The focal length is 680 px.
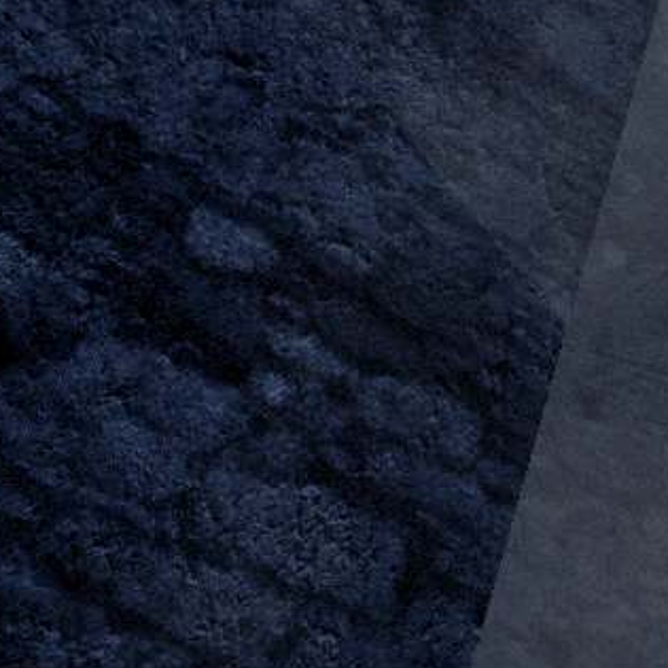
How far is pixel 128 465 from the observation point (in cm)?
141

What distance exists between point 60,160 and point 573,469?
4.15 metres

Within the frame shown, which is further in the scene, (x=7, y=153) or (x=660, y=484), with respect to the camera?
(x=660, y=484)

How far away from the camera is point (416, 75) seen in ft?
6.01

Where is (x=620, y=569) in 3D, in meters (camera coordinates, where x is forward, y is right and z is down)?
(4.47, 1.70, 1.38)

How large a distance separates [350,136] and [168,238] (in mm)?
560

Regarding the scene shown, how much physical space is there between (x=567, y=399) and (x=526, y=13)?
131 inches

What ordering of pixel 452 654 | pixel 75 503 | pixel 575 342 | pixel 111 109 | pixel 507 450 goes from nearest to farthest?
pixel 75 503
pixel 111 109
pixel 452 654
pixel 507 450
pixel 575 342

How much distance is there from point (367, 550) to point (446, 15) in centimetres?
145

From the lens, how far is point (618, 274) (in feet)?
17.0

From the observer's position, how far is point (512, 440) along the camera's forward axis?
1.77 meters

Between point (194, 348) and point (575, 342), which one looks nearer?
point (194, 348)

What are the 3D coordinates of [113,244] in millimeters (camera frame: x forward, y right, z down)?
(1450, -490, -201)

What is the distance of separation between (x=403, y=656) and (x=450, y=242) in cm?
97

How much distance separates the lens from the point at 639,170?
5493 millimetres

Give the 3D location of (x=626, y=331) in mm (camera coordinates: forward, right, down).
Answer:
(5006, 2032, -52)

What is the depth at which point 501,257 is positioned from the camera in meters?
1.85

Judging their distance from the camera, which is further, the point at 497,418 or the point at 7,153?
the point at 497,418

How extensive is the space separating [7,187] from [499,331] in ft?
4.07

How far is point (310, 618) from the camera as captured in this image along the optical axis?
4.97 ft

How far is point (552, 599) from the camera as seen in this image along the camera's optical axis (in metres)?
4.47

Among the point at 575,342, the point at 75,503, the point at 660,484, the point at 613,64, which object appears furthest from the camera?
the point at 575,342

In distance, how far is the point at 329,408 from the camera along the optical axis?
1596 millimetres
